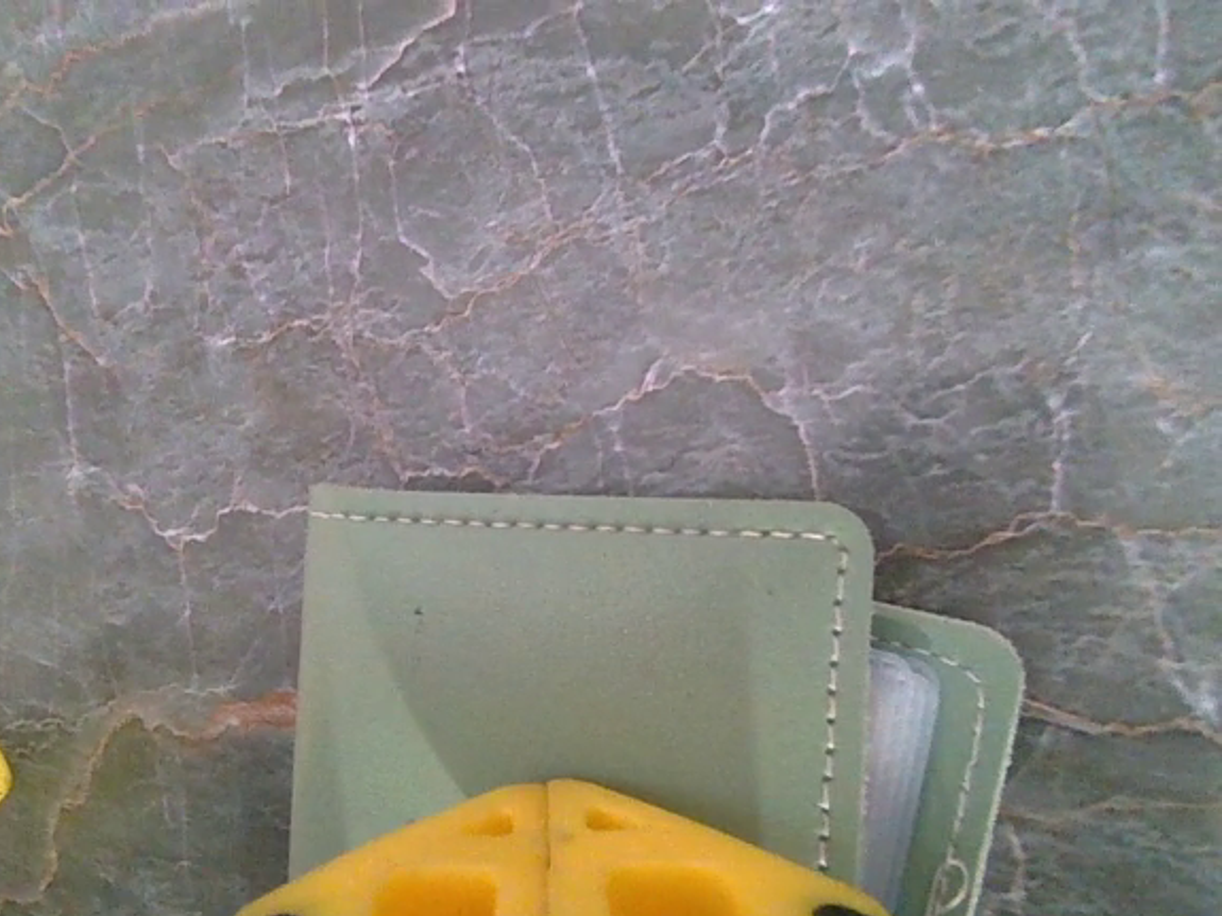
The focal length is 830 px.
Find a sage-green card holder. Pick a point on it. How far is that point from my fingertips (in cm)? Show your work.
Where the fingertips would meet: at (553, 815), depth ≈ 9.3 cm
Sage-green card holder: at (657, 649), depth ≈ 7.9 cm
Ahead = object depth - fingertip depth = 7.9 - 9.3 = -1.4 cm
Right of the fingertips ≈ 1.0 cm
Down from the fingertips ≈ -2.1 cm
Distance = √(ahead² + right² + down²) = √((-1.4)² + 1.0² + (-2.1)²) = 2.7 cm
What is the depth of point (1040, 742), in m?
0.076
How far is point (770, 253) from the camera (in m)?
0.083
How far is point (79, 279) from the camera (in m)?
0.123
